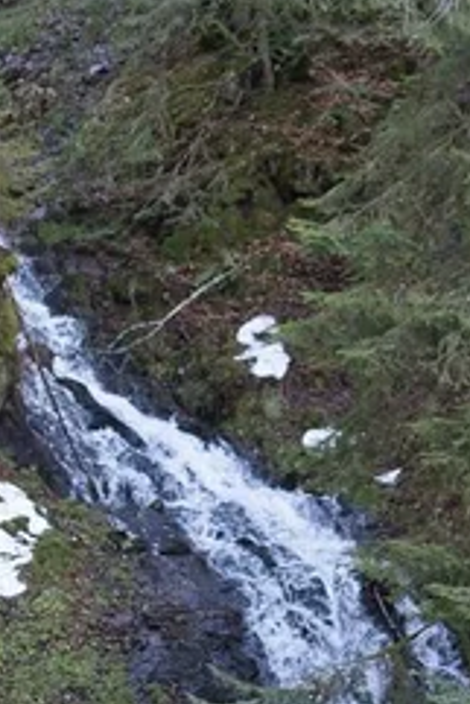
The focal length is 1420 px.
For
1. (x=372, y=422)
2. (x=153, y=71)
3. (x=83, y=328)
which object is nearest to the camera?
(x=372, y=422)

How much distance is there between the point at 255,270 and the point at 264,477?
2.38 metres

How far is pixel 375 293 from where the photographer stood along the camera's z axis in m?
5.96

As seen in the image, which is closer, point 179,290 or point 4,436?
point 4,436

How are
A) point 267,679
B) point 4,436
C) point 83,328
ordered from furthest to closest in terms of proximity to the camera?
point 83,328 > point 4,436 > point 267,679

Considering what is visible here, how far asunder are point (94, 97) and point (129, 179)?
1694 mm

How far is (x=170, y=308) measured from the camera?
1154 centimetres

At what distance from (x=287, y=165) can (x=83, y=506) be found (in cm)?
421

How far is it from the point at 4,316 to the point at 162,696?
3.49 meters

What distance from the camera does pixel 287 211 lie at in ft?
39.8

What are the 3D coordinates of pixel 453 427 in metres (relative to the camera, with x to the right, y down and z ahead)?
(0.79, 0.28, 5.17)

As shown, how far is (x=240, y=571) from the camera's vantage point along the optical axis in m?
8.85

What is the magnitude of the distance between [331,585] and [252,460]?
5.49 feet

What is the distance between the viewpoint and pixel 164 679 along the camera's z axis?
7740 millimetres

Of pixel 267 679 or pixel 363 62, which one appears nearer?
pixel 267 679

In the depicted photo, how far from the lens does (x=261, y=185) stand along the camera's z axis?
12.3m

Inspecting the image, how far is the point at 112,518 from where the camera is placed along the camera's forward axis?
9378mm

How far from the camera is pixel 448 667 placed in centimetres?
770

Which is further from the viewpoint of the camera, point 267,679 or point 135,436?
point 135,436

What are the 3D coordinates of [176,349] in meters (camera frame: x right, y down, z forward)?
(-0.46, -0.02, 11.14)

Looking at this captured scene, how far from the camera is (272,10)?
40.9 ft

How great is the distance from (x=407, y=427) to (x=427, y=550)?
0.89 meters

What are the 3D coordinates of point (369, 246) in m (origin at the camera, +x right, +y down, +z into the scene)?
(0.56, -0.44, 6.05)
